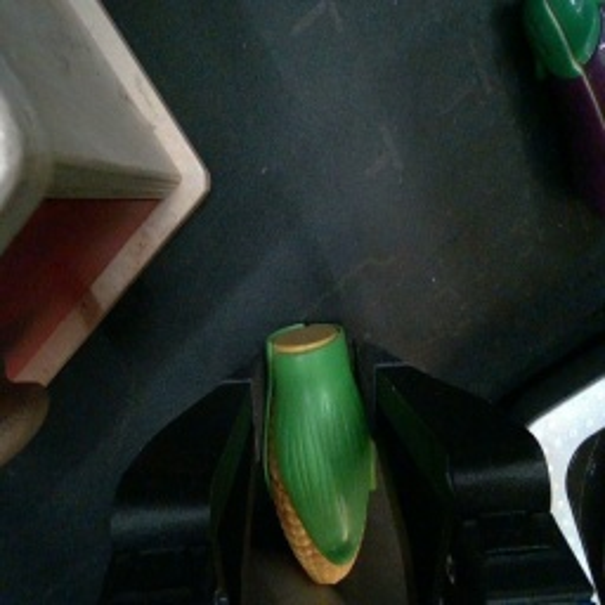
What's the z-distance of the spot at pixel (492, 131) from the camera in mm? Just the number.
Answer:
145
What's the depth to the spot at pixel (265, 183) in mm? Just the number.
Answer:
151
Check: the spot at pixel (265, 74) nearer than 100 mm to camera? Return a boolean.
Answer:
False
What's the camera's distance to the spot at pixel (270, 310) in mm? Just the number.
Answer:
159
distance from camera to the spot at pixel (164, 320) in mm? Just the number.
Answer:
161
